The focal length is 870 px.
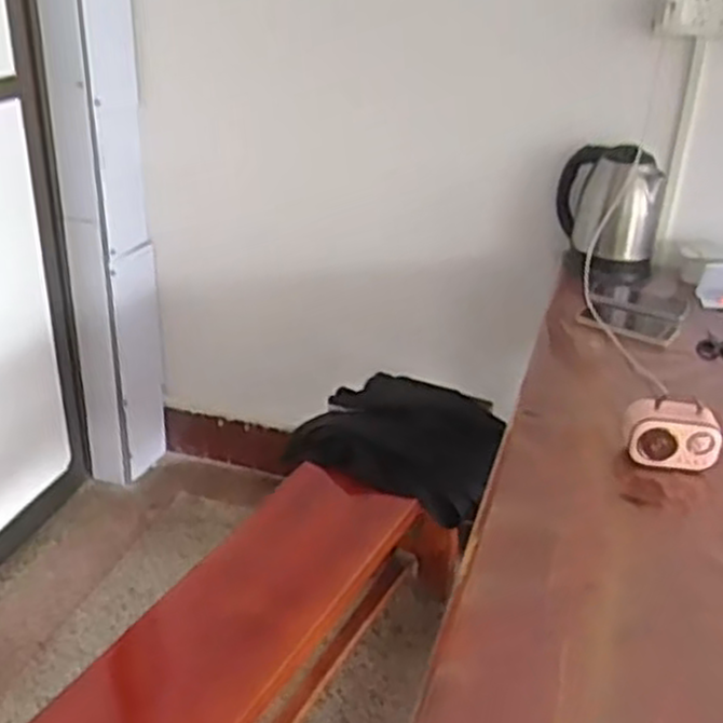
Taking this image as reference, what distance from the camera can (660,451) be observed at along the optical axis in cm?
108.6

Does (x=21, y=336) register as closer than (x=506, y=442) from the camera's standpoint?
No

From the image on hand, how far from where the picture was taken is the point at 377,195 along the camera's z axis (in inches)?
76.97

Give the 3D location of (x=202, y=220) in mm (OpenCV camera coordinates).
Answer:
(-397, -351, 2154)

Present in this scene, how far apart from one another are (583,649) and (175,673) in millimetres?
709

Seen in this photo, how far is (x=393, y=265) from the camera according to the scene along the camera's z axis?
198.8 cm

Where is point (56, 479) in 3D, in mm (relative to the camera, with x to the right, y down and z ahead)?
(-762, 295, 2148)

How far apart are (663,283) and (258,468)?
1.193 meters

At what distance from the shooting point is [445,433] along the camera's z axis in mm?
1794

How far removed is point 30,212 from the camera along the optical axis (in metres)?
1.865

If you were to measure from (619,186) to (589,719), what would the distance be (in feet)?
3.560

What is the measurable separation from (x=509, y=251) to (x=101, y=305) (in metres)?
0.961

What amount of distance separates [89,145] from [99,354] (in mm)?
513

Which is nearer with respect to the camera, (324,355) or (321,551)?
(321,551)

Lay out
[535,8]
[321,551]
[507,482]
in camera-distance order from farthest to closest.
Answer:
[535,8], [321,551], [507,482]

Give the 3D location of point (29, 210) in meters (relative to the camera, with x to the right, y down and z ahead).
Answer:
(-0.718, -0.326, 1.864)

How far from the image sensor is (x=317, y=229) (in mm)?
2063

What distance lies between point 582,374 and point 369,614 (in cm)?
77.6

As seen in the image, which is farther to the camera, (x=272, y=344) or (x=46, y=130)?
(x=272, y=344)

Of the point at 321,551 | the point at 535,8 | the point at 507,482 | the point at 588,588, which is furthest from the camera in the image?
the point at 535,8

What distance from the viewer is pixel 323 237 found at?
2.064m

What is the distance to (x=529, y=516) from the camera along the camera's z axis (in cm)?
97.3

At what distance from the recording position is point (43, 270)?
1943 mm
